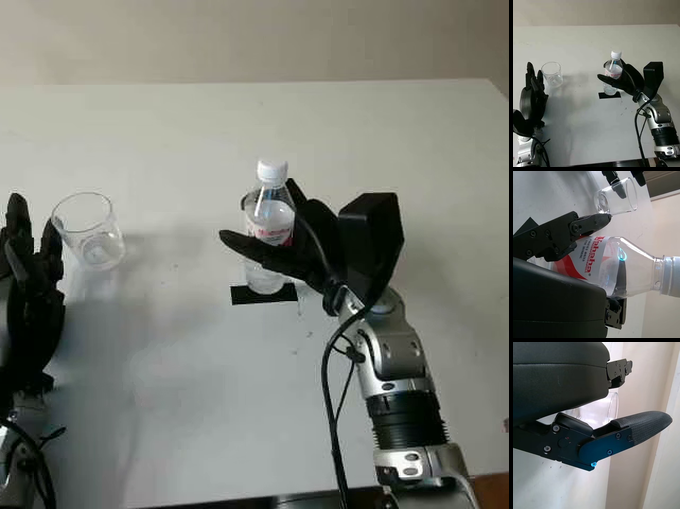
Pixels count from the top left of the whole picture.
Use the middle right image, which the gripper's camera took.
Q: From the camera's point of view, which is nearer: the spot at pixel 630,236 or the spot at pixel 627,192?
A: spot at pixel 627,192
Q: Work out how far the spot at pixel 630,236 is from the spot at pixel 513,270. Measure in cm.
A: 46.3
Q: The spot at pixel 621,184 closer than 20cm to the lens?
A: Nope.
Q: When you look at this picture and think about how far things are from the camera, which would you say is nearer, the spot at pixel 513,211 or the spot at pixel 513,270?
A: spot at pixel 513,270
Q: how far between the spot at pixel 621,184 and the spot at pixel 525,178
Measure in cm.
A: 18.0
